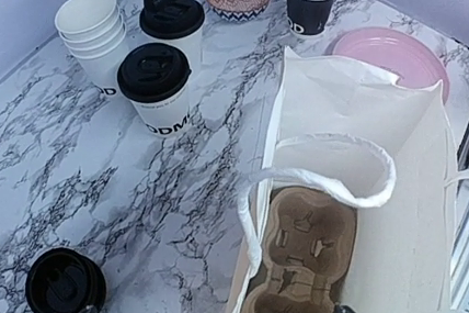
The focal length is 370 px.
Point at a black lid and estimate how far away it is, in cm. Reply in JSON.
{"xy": [155, 71], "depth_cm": 42.6}
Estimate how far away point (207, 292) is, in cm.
40.5
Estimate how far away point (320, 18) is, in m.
0.55
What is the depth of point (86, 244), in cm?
44.7
